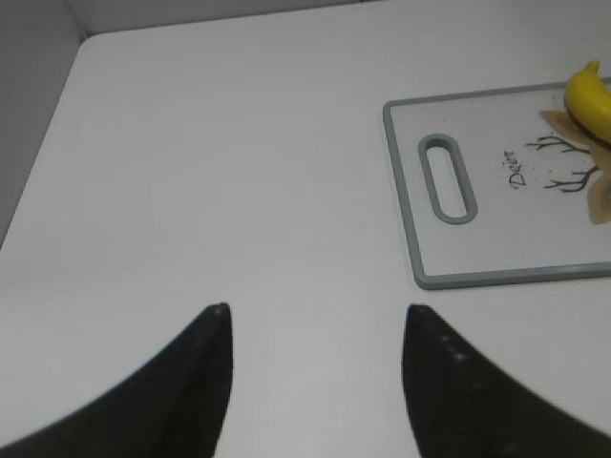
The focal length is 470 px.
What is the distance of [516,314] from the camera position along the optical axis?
379mm

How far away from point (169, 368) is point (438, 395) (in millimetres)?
51

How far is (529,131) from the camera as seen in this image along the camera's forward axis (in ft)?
1.559

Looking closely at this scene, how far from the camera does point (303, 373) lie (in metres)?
0.367

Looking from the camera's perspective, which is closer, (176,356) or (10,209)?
(176,356)

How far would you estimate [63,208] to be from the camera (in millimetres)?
489

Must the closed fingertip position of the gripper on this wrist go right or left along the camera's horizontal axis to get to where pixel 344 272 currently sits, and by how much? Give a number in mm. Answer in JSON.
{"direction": "right", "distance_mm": 30}

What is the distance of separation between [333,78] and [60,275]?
0.362 metres

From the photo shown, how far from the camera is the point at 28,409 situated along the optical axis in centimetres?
37.3

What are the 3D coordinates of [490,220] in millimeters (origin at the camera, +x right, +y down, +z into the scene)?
(163, 5, 421)

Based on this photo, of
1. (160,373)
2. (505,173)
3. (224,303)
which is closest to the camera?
(160,373)

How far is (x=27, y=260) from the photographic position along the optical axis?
0.456m

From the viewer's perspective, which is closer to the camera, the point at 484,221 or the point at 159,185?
the point at 484,221

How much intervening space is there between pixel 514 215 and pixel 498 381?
0.373 metres

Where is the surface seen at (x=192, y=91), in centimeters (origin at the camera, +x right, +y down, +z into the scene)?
(-14.1, -15.2, 57.4)

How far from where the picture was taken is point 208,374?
9.7 centimetres

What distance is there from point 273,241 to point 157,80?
293mm

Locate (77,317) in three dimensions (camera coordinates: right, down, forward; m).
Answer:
(-0.202, 0.090, 0.415)

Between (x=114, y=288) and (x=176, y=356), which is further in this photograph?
(x=114, y=288)

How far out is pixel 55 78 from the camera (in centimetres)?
58.8

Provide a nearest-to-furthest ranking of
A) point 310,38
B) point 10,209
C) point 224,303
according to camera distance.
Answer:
point 224,303 < point 10,209 < point 310,38

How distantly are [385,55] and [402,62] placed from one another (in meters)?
0.024

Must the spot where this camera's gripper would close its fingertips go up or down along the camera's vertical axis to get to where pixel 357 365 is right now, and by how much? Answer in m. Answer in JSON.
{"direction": "down", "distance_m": 0.085}

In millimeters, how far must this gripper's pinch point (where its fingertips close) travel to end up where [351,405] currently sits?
257

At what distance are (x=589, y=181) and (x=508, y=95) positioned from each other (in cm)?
12.8

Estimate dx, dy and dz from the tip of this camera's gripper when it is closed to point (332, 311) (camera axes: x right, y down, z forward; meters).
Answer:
(0.018, 0.049, 0.274)

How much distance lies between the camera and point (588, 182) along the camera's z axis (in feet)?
1.423
